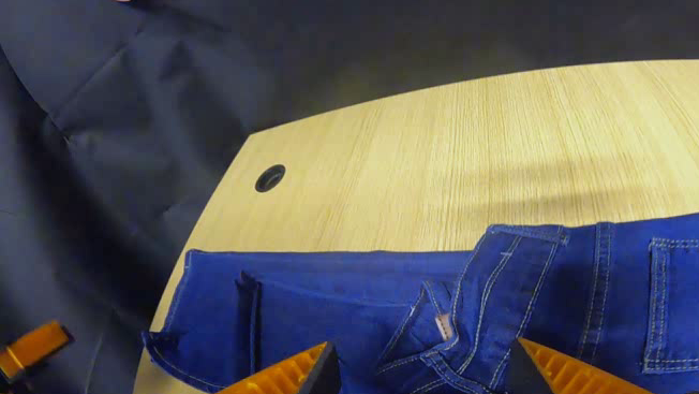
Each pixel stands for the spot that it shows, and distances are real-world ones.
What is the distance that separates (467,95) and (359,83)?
0.170 meters

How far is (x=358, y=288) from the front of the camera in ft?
0.943

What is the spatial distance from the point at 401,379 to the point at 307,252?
0.198 metres

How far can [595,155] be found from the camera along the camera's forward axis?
0.894 feet

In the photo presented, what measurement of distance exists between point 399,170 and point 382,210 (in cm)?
6.5

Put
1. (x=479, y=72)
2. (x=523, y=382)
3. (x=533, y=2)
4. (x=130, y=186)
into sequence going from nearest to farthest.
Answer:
(x=523, y=382) < (x=533, y=2) < (x=479, y=72) < (x=130, y=186)

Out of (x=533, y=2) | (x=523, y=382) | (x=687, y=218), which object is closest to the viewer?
(x=523, y=382)

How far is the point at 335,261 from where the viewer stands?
328 mm

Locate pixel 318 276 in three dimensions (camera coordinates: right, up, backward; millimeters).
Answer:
(-31, -86, -322)

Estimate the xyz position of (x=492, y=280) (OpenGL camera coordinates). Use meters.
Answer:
(0.091, -0.062, -0.201)

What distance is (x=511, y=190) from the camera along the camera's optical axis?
0.302 metres

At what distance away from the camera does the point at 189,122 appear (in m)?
0.623

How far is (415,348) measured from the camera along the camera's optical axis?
21.1 centimetres

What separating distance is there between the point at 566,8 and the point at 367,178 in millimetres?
348

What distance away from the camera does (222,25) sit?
43.5 centimetres

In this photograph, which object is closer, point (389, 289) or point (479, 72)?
point (389, 289)

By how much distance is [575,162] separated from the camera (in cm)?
28.1

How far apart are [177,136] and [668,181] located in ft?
2.572

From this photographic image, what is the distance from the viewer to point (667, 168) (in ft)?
0.707

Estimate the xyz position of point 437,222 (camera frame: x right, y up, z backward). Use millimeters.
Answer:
(85, -28, -324)

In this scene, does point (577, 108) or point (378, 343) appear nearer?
point (378, 343)

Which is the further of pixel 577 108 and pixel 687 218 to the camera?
pixel 577 108

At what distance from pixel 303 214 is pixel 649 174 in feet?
1.303
